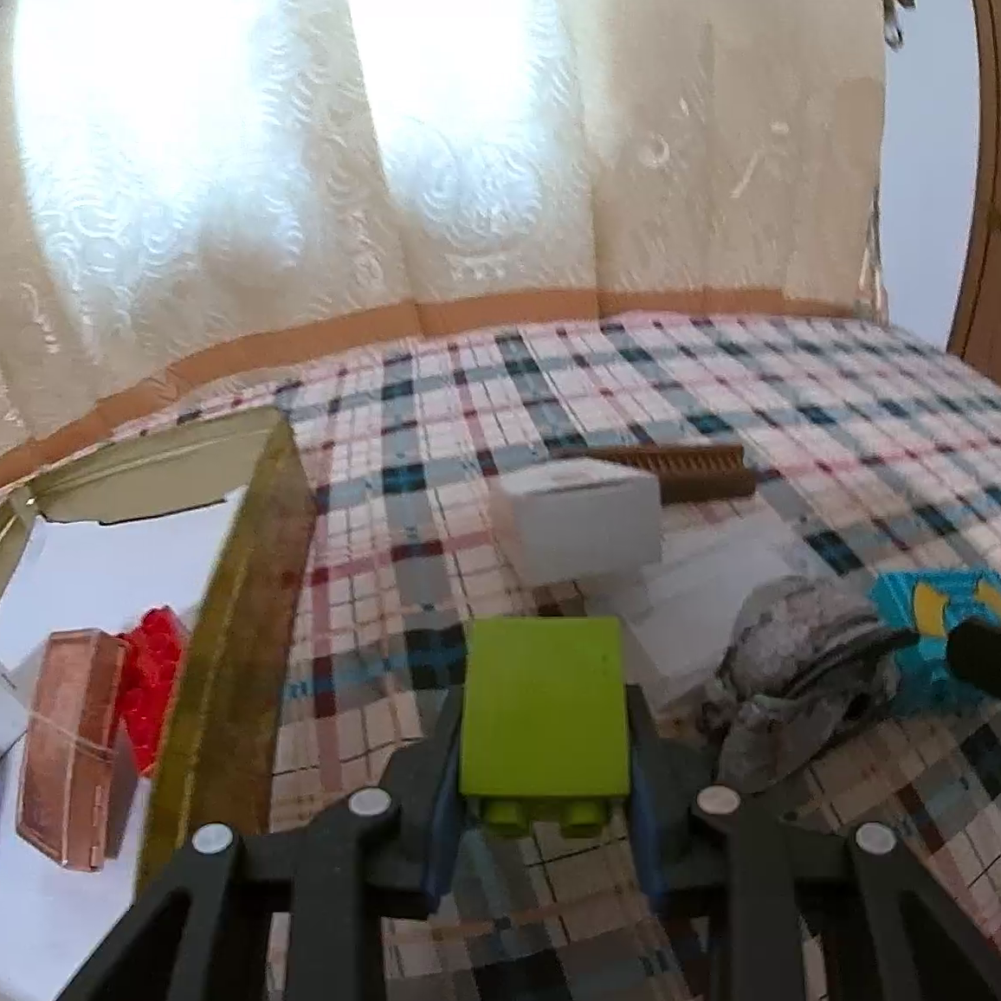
Can you estimate how wide the green toy brick near (544, 708) actually is? No need to be exact.
=> Approx. 31mm
Which is at less depth: the green toy brick near (544, 708) or the white box near (586, 531)?
=> The green toy brick
How far off is the gold tin near (237, 636) from whoever took this picture? No need to be exact.
=> Approx. 133mm
